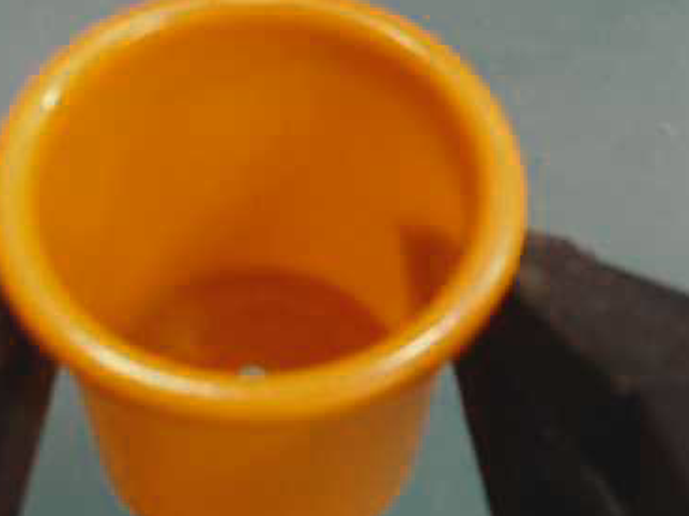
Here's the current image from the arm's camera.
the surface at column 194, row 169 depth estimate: 0.153 m
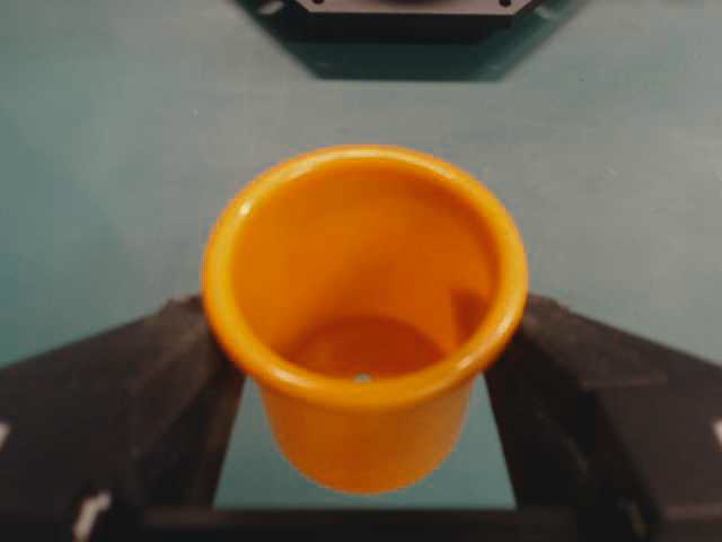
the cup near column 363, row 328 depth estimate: 0.167 m
